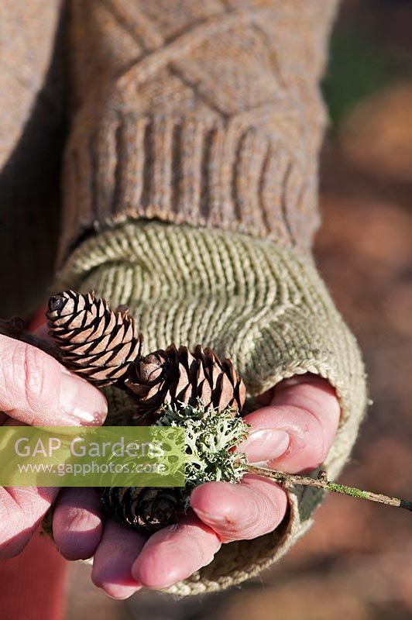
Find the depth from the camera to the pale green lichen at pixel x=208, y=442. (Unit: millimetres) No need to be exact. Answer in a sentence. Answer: Along the camera's viewing axis, the pale green lichen at pixel x=208, y=442 is 282 mm out.
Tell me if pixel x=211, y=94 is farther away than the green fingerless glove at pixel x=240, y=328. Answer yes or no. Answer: yes
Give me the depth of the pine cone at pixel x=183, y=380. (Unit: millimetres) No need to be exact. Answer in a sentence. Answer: In this image, the depth of the pine cone at pixel x=183, y=380 is roughly 287 mm.
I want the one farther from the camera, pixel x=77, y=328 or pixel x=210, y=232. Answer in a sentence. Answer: Between pixel x=210, y=232 and pixel x=77, y=328, the one that lies farther from the camera is pixel x=210, y=232.
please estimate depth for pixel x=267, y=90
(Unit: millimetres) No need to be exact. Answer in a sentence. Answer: Looking through the camera, pixel x=267, y=90 is about 403 mm away.
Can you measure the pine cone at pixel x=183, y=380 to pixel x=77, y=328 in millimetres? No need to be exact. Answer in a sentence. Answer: A straight line from the pine cone at pixel x=183, y=380 to pixel x=77, y=328 would be 35 mm long.
